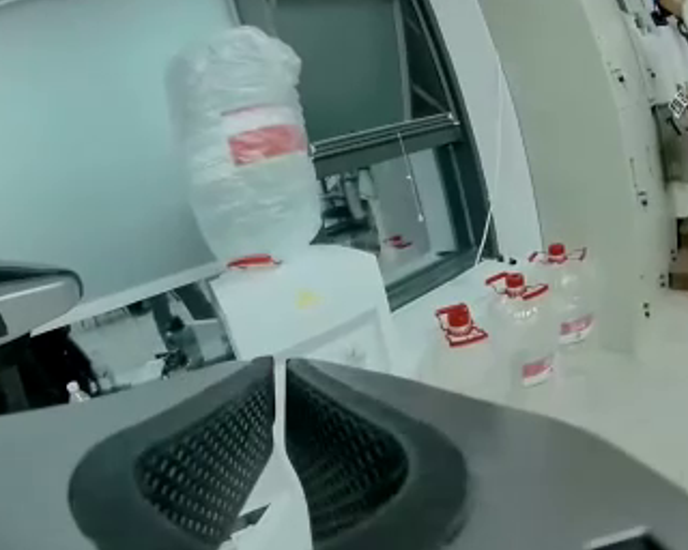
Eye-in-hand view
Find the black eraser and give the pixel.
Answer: Can't see any black eraser
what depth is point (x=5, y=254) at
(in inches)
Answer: 31.9 in
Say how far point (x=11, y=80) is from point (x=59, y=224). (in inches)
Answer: 24.1 in
